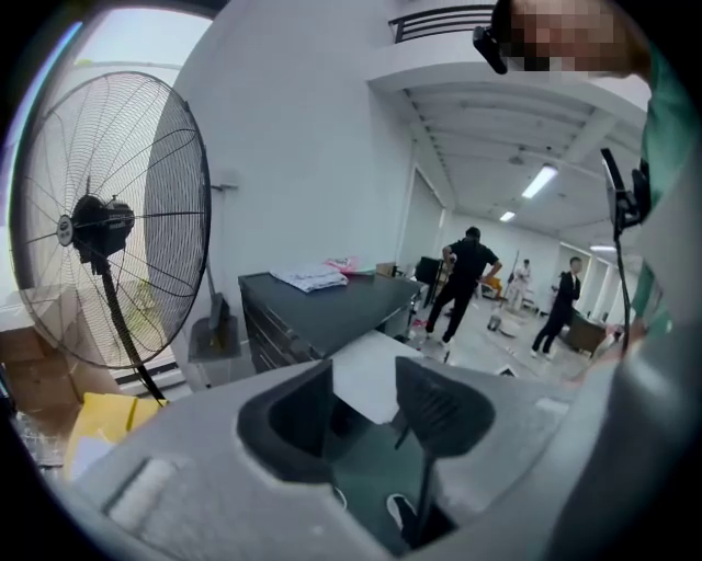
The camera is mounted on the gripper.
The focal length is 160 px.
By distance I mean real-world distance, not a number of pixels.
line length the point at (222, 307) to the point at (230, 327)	10.0 centimetres
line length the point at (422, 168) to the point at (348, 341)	298.7 centimetres
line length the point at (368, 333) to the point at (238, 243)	73.9 centimetres
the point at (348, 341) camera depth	31.1 centimetres
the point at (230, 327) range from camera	63.9 centimetres
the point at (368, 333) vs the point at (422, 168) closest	the point at (368, 333)
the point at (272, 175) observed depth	71.5 centimetres
